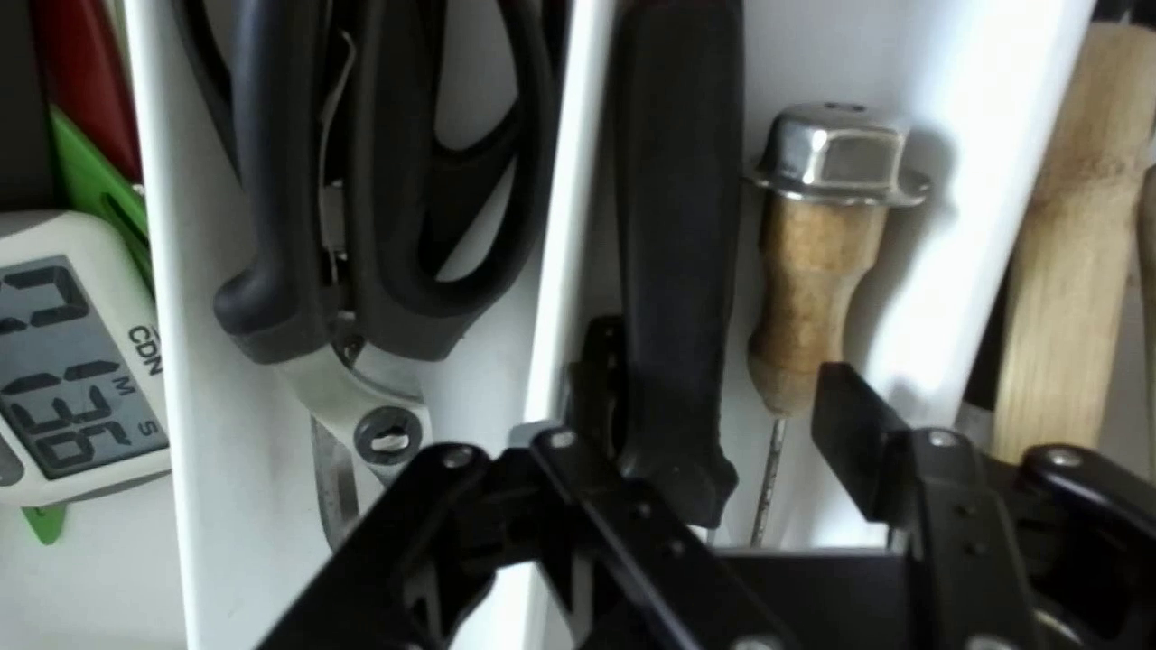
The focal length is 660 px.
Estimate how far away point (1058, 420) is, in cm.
15.8
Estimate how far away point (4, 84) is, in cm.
16.4
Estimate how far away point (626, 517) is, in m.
0.09
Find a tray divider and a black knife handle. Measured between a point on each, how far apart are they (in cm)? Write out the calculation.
Tray divider: at (568, 199), depth ~ 14.8 cm
Black knife handle: at (682, 226), depth ~ 15.3 cm
Difference across the image ~ 2.7 cm
Depth difference = 15.3 - 14.8 = 0.5 cm
Total distance = sqrt(difference across the image**2 + depth difference**2) = sqrt(2.7**2 + 0.5**2) = 2.7 cm
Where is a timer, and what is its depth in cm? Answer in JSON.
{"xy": [77, 352], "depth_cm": 18.0}
